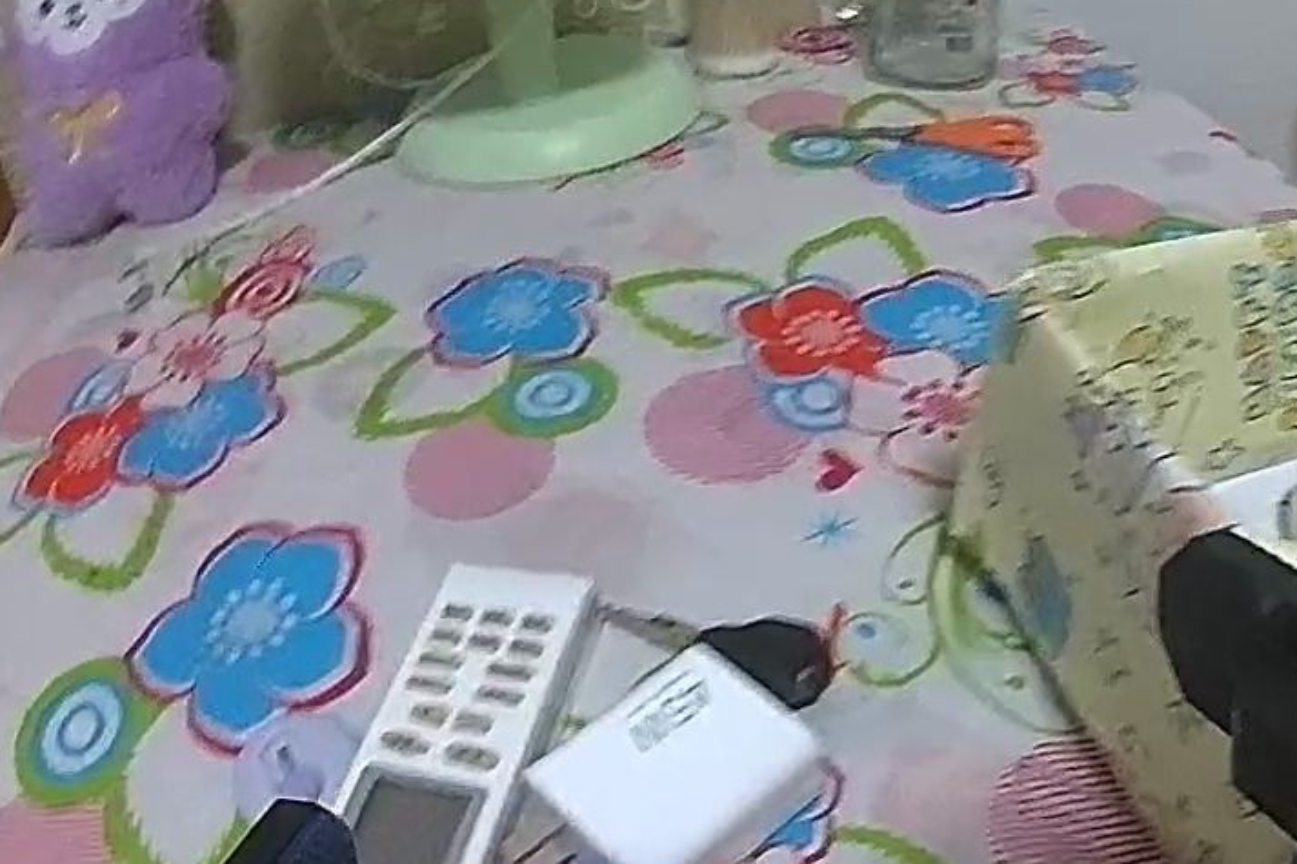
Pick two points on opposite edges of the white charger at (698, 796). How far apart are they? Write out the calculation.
Actual size ≈ 4.8 cm
Opposite edges: (619, 700), (746, 855)
Size in the image = √((746 − 619)² + (855 − 700)²) = 200 px
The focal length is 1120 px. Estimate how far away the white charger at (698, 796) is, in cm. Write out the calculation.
Distance = focal length × actual size / size in the image = 1120 × 4.8 / 200 = 26.9 cm
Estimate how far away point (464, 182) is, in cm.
53.6
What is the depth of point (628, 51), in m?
0.608
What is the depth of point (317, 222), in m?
0.517
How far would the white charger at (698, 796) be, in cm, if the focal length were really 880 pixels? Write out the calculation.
Distance = focal length × actual size / size in the image = 880 × 4.8 / 200 = 21.1 cm
